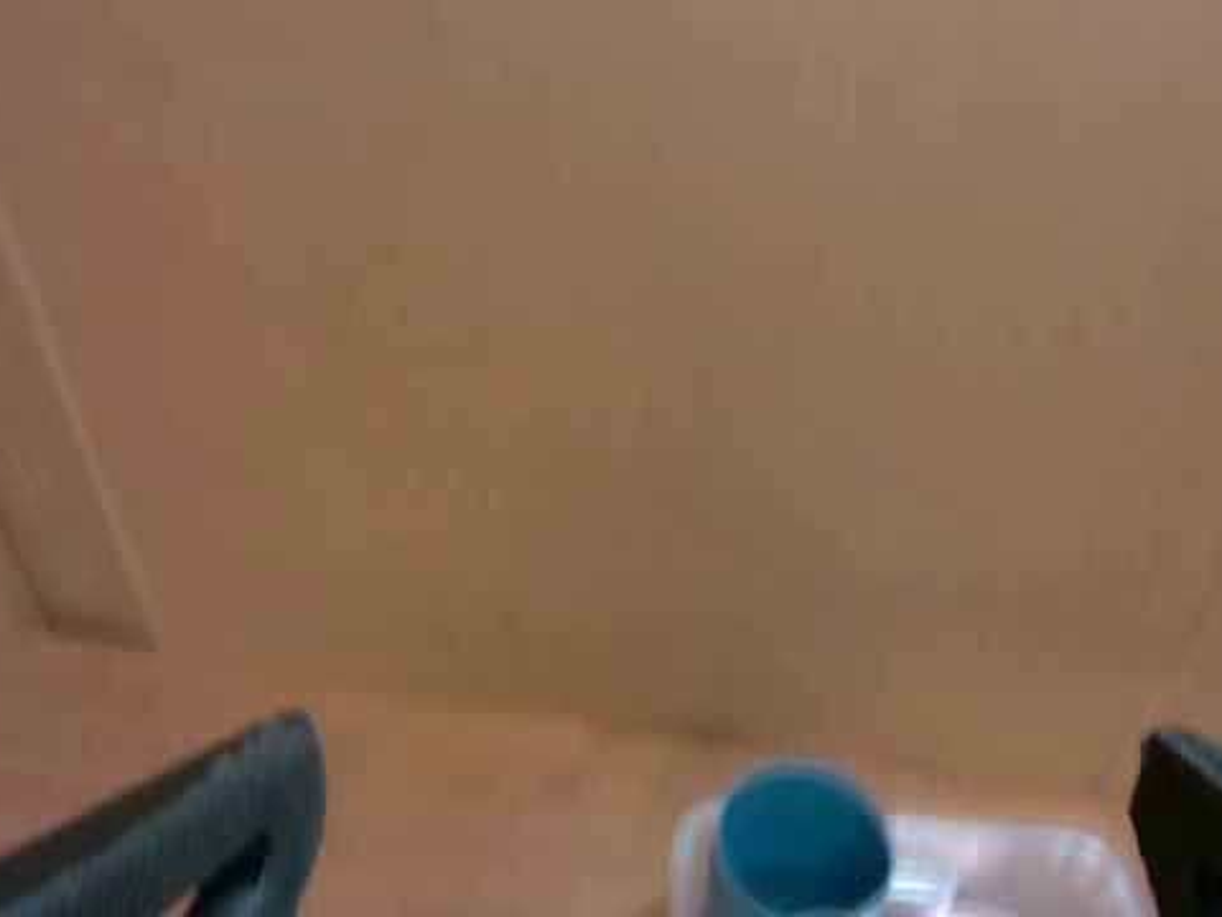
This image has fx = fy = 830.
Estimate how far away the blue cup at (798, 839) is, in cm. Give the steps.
True size ≈ 9.3 cm
Opposite edges: (716, 839), (887, 839)
Size in the image = 887 - 716 = 171 px
Distance = focal length × true size / size in the image = 830 × 9.3 / 171 = 45.1 cm
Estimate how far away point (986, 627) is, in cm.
60.7
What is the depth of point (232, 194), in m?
0.451
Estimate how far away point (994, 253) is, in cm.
44.3
